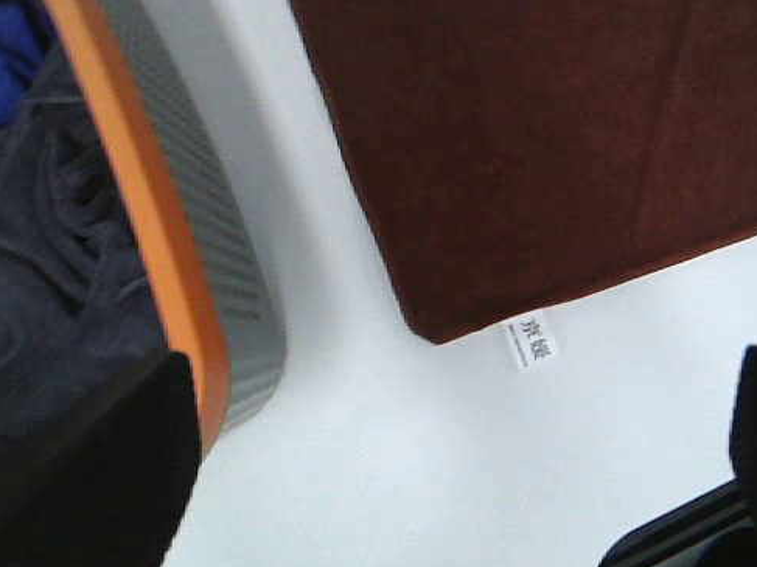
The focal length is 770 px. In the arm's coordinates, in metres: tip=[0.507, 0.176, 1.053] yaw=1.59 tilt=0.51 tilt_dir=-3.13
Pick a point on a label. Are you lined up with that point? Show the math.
Label: at (527, 336)
Going straight down, the gripper lands at: (451, 341)
Error right in the picture ≈ 0.043 m
Error up in the picture ≈ 0.003 m
Picture right, in the arm's axes = (cos(yaw), sin(yaw)) = (cos(1.59), sin(1.59)) = (-0.019, 1.000)
Picture up, in the arm's axes = (-sin(yaw), cos(yaw)) = (-1.000, -0.019)
Move = error right * picture right + error up * picture up = 0.043 * (-0.019, 1.000) + 0.003 * (-1.000, -0.019) = (-0.004, 0.043) m
Target = tip + move = (0.507, 0.176) + (-0.004, 0.043) = (0.503, 0.219) m
Distance to move = sqrt((-0.004)^2 + 0.043^2) = 0.043 m
Lined up (within 0.02 m)? 0.043 >= 0.02, so no
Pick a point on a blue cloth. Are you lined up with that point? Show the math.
Blue cloth: at (13, 30)
Going straight down, the gripper lands at: (451, 341)
Error right in the picture ≈ -0.233 m
Error up in the picture ≈ 0.162 m
Picture right, in the arm's axes = (cos(yaw), sin(yaw)) = (cos(1.59), sin(1.59)) = (-0.019, 1.000)
Picture up, in the arm's axes = (-sin(yaw), cos(yaw)) = (-1.000, -0.019)
Move = error right * picture right + error up * picture up = -0.233 * (-0.019, 1.000) + 0.162 * (-1.000, -0.019) = (-0.158, -0.236) m
Target = tip + move = (0.507, 0.176) + (-0.158, -0.236) = (0.349, -0.060) m
Distance to move = sqrt((-0.158)^2 + (-0.236)^2) = 0.284 m
Lined up (within 0.02 m)? 0.284 >= 0.02, so no
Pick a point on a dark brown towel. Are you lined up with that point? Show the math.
Dark brown towel: at (597, 73)
Going straight down, the gripper lands at: (451, 341)
Error right in the picture ≈ 0.087 m
Error up in the picture ≈ 0.161 m
Picture right, in the arm's axes = (cos(yaw), sin(yaw)) = (cos(1.59), sin(1.59)) = (-0.019, 1.000)
Picture up, in the arm's axes = (-sin(yaw), cos(yaw)) = (-1.000, -0.019)
Move = error right * picture right + error up * picture up = 0.087 * (-0.019, 1.000) + 0.161 * (-1.000, -0.019) = (-0.163, 0.084) m
Target = tip + move = (0.507, 0.176) + (-0.163, 0.084) = (0.344, 0.260) m
Distance to move = sqrt((-0.163)^2 + 0.084^2) = 0.183 m
Lined up (within 0.02 m)? 0.183 >= 0.02, so no
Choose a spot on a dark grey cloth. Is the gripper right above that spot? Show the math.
Dark grey cloth: at (61, 302)
Going straight down, the gripper lands at: (451, 341)
Error right in the picture ≈ -0.186 m
Error up in the picture ≈ 0.020 m
Picture right, in the arm's axes = (cos(yaw), sin(yaw)) = (cos(1.59), sin(1.59)) = (-0.019, 1.000)
Picture up, in the arm's axes = (-sin(yaw), cos(yaw)) = (-1.000, -0.019)
Move = error right * picture right + error up * picture up = -0.186 * (-0.019, 1.000) + 0.020 * (-1.000, -0.019) = (-0.016, -0.186) m
Target = tip + move = (0.507, 0.176) + (-0.016, -0.186) = (0.491, -0.010) m
Distance to move = sqrt((-0.016)^2 + (-0.186)^2) = 0.187 m
Lined up (within 0.02 m)? 0.187 >= 0.02, so no
